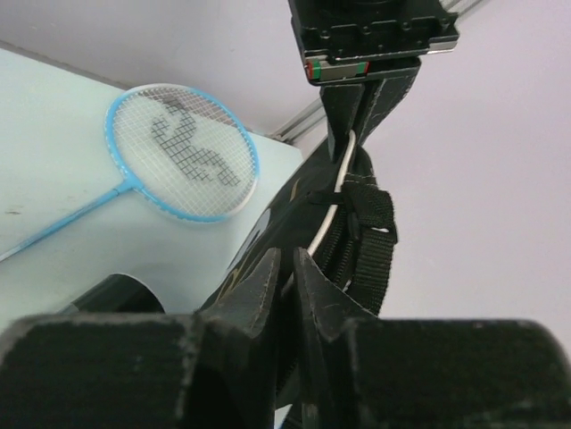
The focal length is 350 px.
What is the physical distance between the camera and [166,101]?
1.501ft

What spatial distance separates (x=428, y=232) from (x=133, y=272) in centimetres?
41.7

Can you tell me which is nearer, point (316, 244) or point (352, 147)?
point (316, 244)

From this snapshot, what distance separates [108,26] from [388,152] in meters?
0.435

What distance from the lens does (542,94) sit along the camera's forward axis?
0.454 m

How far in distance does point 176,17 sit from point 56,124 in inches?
7.71

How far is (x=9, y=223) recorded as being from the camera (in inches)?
10.56

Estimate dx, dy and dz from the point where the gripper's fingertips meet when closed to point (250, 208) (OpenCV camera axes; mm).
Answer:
(-54, -28, 342)

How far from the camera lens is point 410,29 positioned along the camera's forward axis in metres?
0.170

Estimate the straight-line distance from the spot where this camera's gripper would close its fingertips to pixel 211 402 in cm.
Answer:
10.2

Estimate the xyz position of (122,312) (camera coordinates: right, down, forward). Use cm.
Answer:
(-11.5, 6.6, 23.9)

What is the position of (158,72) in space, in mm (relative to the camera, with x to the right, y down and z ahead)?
(-183, -201, 484)

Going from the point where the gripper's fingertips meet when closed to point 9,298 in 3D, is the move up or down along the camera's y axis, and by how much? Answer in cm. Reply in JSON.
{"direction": "down", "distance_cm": 4.2}

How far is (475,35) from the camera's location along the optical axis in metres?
0.511

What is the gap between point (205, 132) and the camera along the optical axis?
48.8 centimetres

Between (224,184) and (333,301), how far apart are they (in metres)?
0.393

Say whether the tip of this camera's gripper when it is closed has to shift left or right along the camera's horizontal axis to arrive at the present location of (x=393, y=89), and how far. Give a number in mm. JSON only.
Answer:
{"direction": "right", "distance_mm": 59}

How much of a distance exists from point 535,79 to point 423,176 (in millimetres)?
189

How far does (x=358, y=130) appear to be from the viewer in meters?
0.222

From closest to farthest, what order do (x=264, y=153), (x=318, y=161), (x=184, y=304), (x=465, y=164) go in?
(x=318, y=161) < (x=184, y=304) < (x=465, y=164) < (x=264, y=153)

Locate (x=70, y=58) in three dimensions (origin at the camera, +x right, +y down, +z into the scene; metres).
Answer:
(-0.266, -0.192, 0.419)

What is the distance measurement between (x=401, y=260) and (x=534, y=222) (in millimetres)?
188

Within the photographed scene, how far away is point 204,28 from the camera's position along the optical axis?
445 millimetres

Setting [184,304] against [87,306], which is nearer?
[87,306]

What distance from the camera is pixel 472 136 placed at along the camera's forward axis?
504 mm

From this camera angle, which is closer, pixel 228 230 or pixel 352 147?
pixel 352 147

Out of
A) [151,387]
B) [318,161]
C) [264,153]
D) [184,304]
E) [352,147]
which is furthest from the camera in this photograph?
[264,153]
